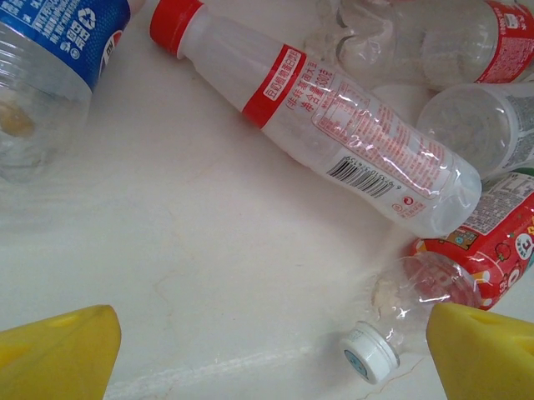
jaws-to-red-labelled bottle seen at [335, 137] translation ... 0.033m right; 0.028m up; 0.098m forward
left or right from the fingertips to the blue-labelled bottle seen at [50, 50] ... left
lateral correction for the red printed wrap seen at [488, 250] ... right
the red printed wrap seen at [488, 250] offset from fingertips along pointing direction ... 0.101m
finger alignment to the crumpled white-capped bottle seen at [373, 353] ... 0.057m right; 0.083m down
wrist-cam vertical offset from the gripper axis to the blue-labelled bottle seen at [50, 50] ... 0.070m up
